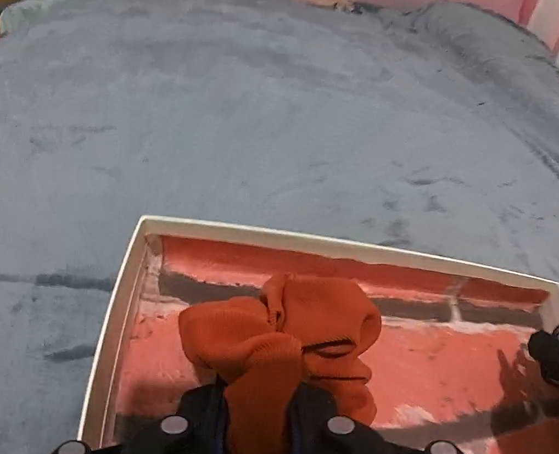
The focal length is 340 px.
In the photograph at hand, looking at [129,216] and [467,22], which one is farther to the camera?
[467,22]

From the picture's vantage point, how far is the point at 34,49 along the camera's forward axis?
0.399m

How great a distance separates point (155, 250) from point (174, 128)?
0.494ft

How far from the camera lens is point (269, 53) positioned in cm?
47.0

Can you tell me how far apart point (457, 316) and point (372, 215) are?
0.101m

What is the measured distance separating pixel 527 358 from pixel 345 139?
26.1 centimetres

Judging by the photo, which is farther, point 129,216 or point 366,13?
point 366,13

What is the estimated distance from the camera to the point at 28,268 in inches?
6.43

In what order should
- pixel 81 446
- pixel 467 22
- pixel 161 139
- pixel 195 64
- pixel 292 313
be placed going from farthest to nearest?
1. pixel 467 22
2. pixel 195 64
3. pixel 161 139
4. pixel 292 313
5. pixel 81 446

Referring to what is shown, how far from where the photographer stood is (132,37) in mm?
454

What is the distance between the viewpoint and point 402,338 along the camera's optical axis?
0.618 ft

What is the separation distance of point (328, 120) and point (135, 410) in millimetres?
322

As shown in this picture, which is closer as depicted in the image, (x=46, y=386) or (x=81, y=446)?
(x=81, y=446)

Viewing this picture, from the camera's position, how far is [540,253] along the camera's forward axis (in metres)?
0.302

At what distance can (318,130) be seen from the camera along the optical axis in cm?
33.0

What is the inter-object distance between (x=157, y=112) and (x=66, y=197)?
13.5cm

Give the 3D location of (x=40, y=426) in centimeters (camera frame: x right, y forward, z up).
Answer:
(-11.2, 10.8, -9.0)

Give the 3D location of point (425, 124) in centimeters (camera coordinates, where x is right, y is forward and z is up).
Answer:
(20.0, 42.2, 14.5)

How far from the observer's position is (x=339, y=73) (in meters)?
0.470

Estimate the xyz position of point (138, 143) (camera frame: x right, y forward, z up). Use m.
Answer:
(-0.117, 0.264, 0.074)

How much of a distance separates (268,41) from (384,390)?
54.2cm

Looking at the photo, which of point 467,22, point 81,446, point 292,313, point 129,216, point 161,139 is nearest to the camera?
point 81,446

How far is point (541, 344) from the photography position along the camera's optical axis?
0.161 meters
